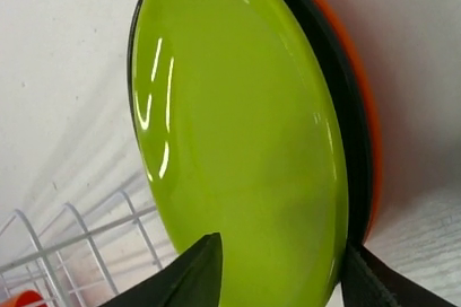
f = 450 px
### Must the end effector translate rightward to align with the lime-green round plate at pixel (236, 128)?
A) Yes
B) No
B

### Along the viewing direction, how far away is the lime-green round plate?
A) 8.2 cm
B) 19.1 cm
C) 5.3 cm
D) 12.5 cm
B

